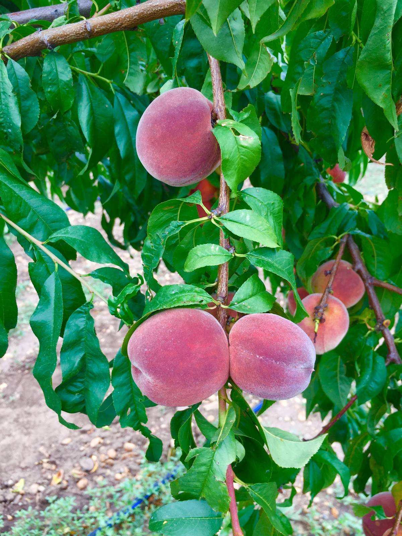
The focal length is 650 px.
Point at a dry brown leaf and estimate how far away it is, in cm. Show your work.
Position in the image: (370, 147)
Edges: (361, 131), (381, 165)
Span in the image = √((381 − 361)² + (165 − 131)²) = 39 px
Physical span ≈ 3.7 cm
Depth = focal length × physical span ÷ span in the image = 650 × 3.7 ÷ 39 = 61.7 cm
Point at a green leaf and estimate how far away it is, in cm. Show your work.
Position in the image: (49, 340)
Edges: (49, 276), (63, 424)
Span in the image = √((63 − 49)² + (424 − 276)²) = 149 px
Physical span ≈ 11.7 cm
Depth = focal length × physical span ÷ span in the image = 650 × 11.7 ÷ 149 = 51.0 cm
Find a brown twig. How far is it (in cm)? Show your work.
Position in the image: (328, 288)
Edges: (313, 341), (344, 236)
Span in the image = √((344 − 313)² + (341 − 236)²) = 109 px
Physical span ≈ 12.2 cm
Depth = focal length × physical span ÷ span in the image = 650 × 12.2 ÷ 109 = 72.8 cm
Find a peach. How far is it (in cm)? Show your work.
Position in the image: (179, 356)
Edges: (131, 368), (227, 345)
Span in the image = √((227 − 131)² + (368 − 345)²) = 99 px
Physical span ≈ 7.3 cm
Depth = focal length × physical span ÷ span in the image = 650 × 7.3 ÷ 99 = 47.9 cm
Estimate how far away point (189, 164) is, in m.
0.542
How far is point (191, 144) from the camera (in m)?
0.532
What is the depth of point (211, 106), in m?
0.551
